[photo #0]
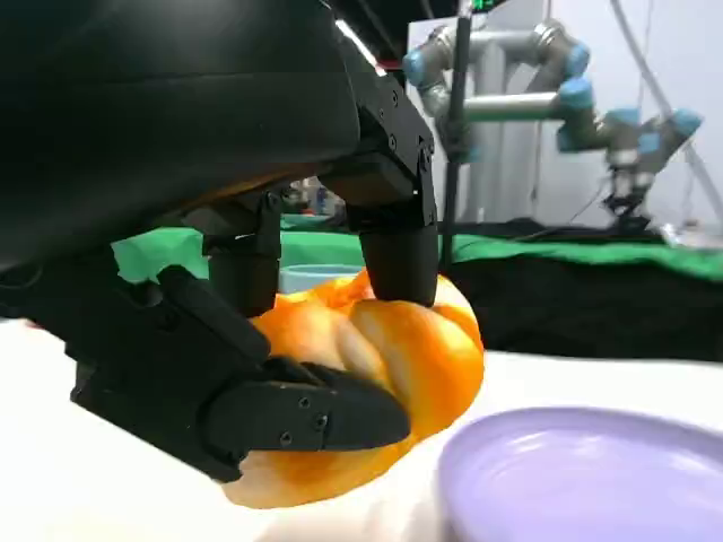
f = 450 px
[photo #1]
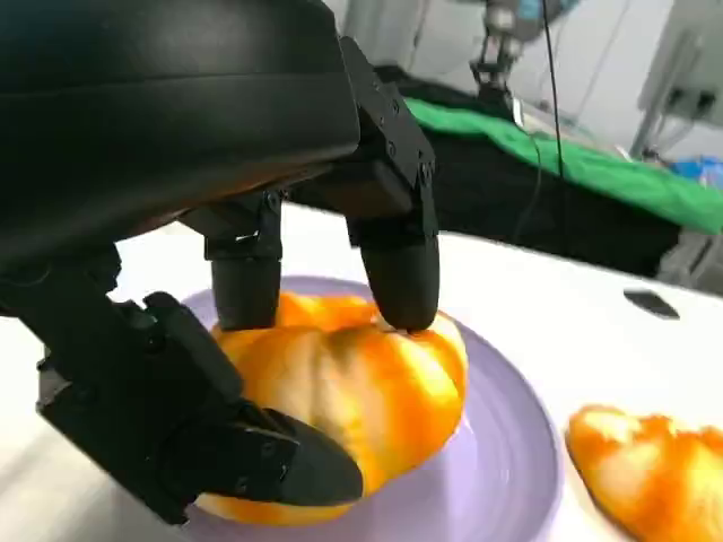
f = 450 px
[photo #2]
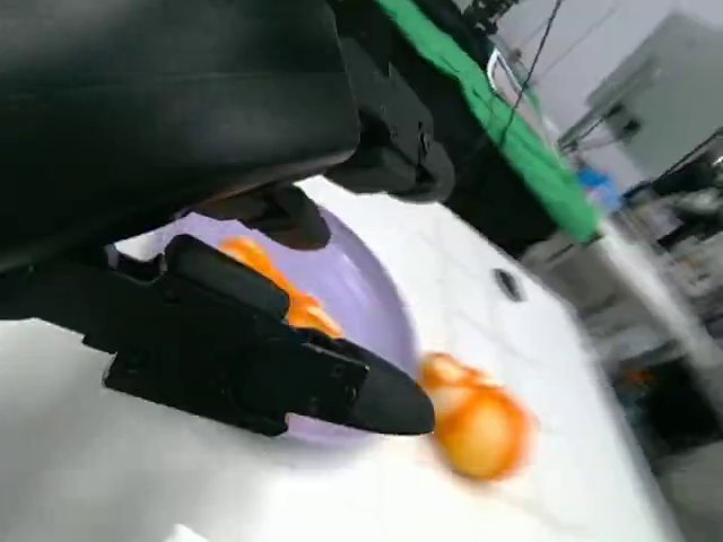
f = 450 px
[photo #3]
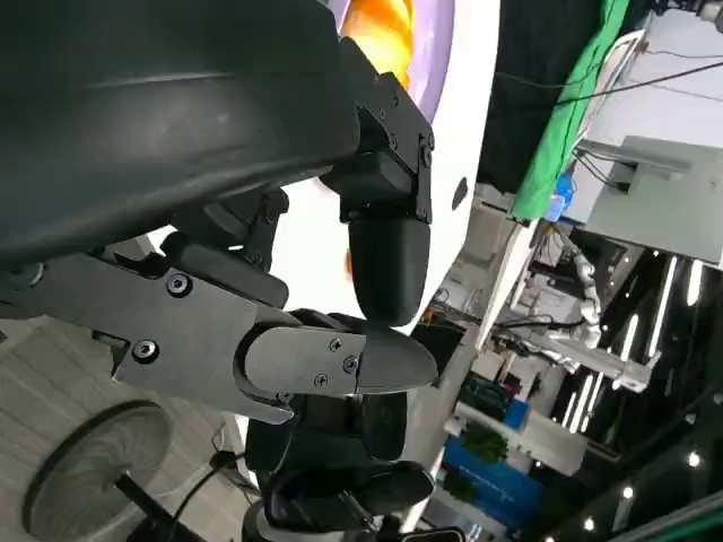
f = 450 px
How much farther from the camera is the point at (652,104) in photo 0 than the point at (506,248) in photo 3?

261 millimetres

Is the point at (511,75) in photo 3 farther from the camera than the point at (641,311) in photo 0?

yes

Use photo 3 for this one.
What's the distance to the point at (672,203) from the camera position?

1371 millimetres

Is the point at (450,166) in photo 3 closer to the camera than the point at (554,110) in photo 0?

yes

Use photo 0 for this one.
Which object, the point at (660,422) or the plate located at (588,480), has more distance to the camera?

the point at (660,422)

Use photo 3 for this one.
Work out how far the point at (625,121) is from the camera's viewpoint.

2046 millimetres

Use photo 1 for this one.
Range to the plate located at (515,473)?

199 millimetres

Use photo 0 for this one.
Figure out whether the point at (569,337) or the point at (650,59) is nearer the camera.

the point at (569,337)

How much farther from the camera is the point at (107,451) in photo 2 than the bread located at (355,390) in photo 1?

58 millimetres

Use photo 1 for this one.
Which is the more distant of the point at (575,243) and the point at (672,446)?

the point at (575,243)

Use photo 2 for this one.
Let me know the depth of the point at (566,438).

482 millimetres

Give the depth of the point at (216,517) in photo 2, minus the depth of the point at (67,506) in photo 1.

46 millimetres

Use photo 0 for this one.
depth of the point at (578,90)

1016 millimetres

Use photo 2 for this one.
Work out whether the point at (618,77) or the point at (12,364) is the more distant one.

the point at (618,77)

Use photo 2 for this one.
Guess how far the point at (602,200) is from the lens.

1280 millimetres

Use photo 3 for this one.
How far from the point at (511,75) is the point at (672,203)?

855 millimetres

